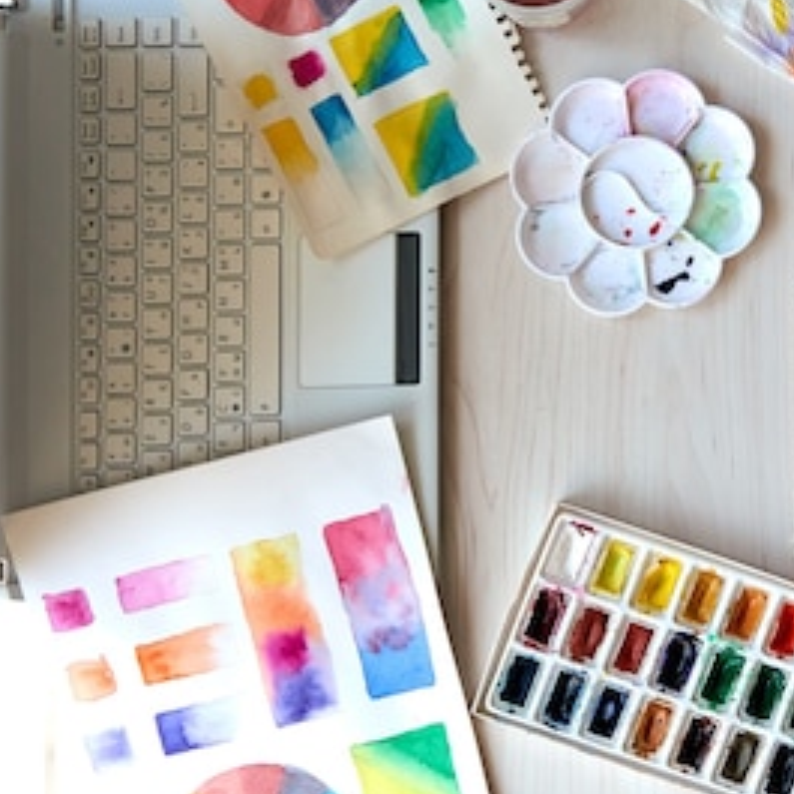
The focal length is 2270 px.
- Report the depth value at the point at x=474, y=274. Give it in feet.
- 4.0 feet.
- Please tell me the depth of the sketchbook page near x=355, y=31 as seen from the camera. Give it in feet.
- 4.0 feet.
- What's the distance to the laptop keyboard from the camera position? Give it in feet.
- 4.0 feet.
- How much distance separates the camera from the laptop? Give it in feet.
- 4.0 feet.
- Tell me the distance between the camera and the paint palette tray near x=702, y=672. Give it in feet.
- 3.9 feet.
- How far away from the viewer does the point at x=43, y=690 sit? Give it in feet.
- 3.9 feet.
